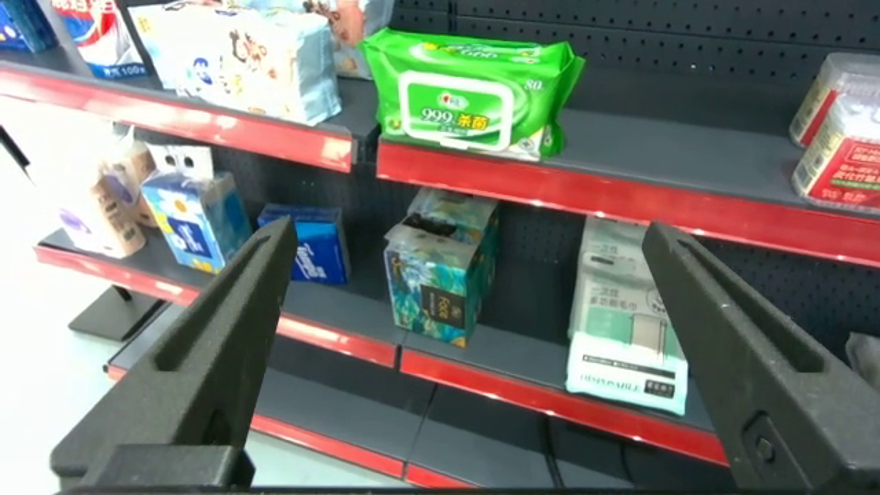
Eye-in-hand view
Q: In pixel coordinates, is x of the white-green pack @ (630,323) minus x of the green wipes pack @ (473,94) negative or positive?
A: positive
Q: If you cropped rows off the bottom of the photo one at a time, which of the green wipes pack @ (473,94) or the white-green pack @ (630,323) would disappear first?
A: the white-green pack
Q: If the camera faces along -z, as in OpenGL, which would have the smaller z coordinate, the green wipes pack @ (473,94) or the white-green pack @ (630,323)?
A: the white-green pack
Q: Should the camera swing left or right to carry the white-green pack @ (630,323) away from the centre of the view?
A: left
